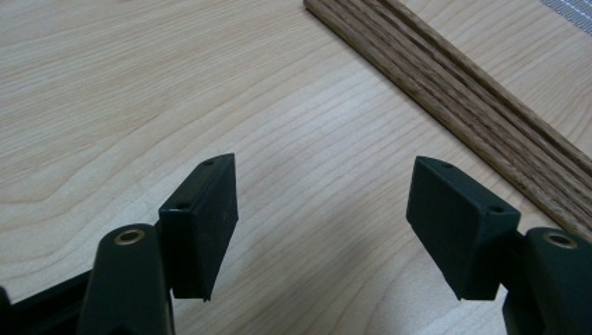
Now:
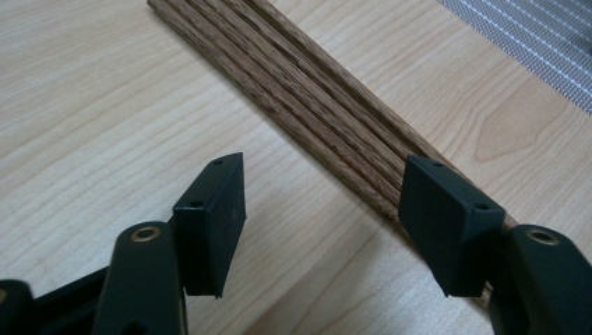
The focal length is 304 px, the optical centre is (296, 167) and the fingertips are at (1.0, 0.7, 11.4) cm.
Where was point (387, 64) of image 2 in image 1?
[507, 62]
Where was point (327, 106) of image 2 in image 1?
[461, 92]
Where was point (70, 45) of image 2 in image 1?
[244, 32]
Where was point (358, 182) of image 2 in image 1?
[494, 154]
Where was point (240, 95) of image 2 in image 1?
[384, 79]
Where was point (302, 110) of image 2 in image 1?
[441, 94]
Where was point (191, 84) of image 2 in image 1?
[343, 68]
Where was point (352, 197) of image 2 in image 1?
[486, 168]
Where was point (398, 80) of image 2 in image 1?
[519, 75]
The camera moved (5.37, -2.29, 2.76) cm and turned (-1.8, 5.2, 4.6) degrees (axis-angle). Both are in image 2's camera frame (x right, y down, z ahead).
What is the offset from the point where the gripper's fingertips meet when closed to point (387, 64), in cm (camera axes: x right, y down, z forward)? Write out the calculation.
In image 1: (507, 62)
Lens distortion: small
With the camera's turn undone = (507, 62) rotated by (1.8, -5.2, -4.6) degrees = (462, 42)
Disparity in x = 462 − 387 = 75 px
Pixels from centre = 462 − 296 = 166 px
Depth = (focal length × move right − pixels from centre × move ahead) / disparity = (304 × 5.37 − 166 × 2.76) / 75 = (1632.48 − 458.16) / 75 = 1174.32 / 75 = 15.7 cm
Right of the camera = (x − centre x) × depth / focal length = (387 − 296) × 15.7 / 304 = 4.7 cm
Down from the camera = (y − centre y) × depth / focal length = (64 − 167) × 15.7 / 304 = -5.3 cm
Offset = (right, down, depth) − fingertips = (4.7, -5.3, 15.7) − (1.0, 0.7, 11.4) = (3.7, -6.0, 4.3) cm
Is that point where the fingertips would close? no
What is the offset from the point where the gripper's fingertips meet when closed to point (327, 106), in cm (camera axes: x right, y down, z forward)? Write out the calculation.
In image 1: (461, 92)
Lens distortion: small
With the camera's turn undone = (461, 92) rotated by (1.8, -5.2, -4.6) degrees = (422, 74)
Disparity in x = 422 − 327 = 95 px
Pixels from centre = 422 − 296 = 126 px
Depth = (focal length × move right − pixels from centre × move ahead) / disparity = (304 × 5.37 − 126 × 2.76) / 95 = (1632.48 − 347.76) / 95 = 1284.72 / 95 = 13.5 cm
Right of the camera = (x − centre x) × depth / focal length = (327 − 296) × 13.5 / 304 = 1.4 cm
Down from the camera = (y − centre y) × depth / focal length = (106 − 167) × 13.5 / 304 = -2.7 cm
Offset = (right, down, depth) − fingertips = (1.4, -2.7, 13.5) − (1.0, 0.7, 11.4) = (0.4, -3.4, 2.1) cm
Is that point where the fingertips would close? no
